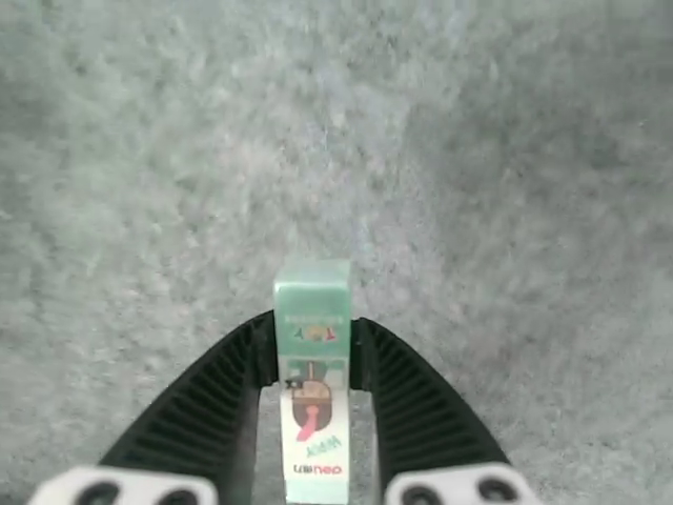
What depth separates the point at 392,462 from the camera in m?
0.083

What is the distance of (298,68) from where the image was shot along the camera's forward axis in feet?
0.553

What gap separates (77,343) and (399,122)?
17.4cm

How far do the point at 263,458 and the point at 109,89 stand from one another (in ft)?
0.609

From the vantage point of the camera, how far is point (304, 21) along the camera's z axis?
0.162 m

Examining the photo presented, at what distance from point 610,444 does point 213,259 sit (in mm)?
213

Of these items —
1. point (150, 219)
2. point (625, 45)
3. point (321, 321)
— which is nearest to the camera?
point (321, 321)

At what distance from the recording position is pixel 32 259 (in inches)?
7.92

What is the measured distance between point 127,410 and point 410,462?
19.8 cm

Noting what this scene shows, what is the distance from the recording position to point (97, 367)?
8.82 inches

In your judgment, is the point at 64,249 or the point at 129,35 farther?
the point at 64,249

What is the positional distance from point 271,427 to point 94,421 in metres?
0.089

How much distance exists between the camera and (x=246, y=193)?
0.188 meters

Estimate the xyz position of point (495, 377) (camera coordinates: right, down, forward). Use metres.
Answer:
(0.070, 0.058, 0.223)

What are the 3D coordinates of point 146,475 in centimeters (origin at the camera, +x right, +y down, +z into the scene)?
(-3.1, 3.5, 7.5)

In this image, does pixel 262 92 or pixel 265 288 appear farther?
pixel 265 288

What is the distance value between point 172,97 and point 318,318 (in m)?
0.108

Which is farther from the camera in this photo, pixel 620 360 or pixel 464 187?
pixel 620 360

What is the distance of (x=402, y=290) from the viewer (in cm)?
20.5

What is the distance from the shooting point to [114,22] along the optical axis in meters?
0.163

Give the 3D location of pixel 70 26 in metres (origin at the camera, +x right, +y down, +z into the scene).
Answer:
(-0.095, -0.078, 0.163)

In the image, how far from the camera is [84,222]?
0.637 ft

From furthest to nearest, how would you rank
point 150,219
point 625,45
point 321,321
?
point 150,219, point 625,45, point 321,321
